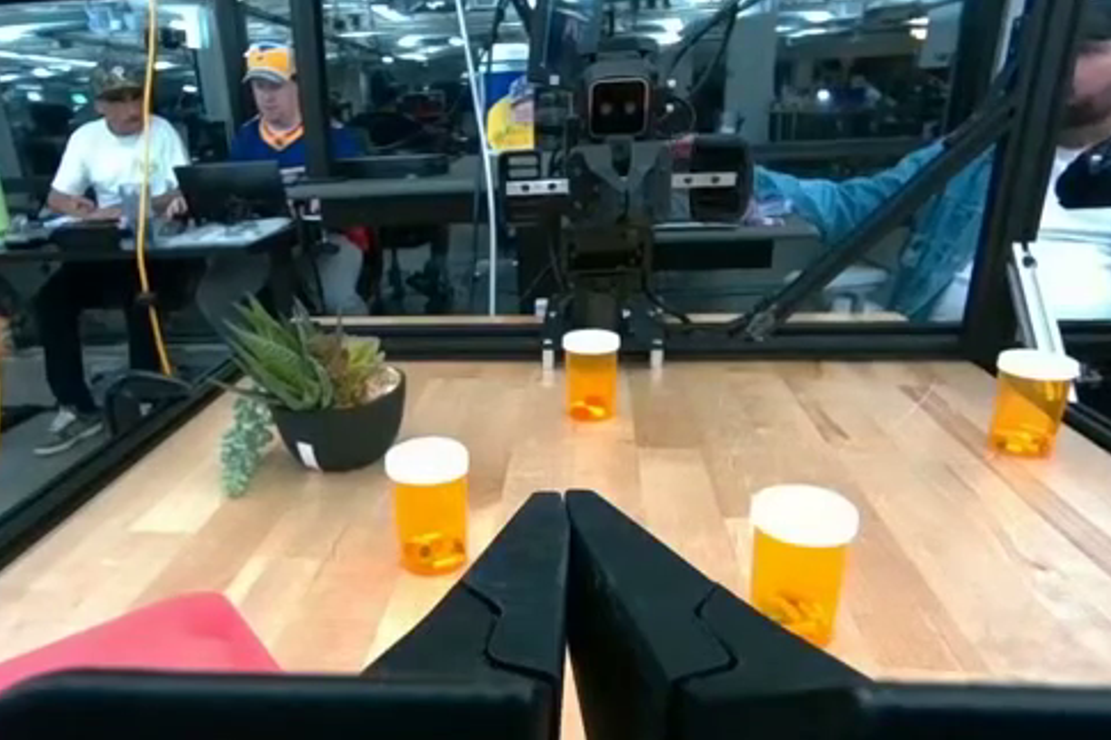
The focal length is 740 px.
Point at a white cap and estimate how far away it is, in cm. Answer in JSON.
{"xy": [427, 459], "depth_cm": 40.2}
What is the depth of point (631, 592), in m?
0.073
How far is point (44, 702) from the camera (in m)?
0.036
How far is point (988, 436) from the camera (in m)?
0.545
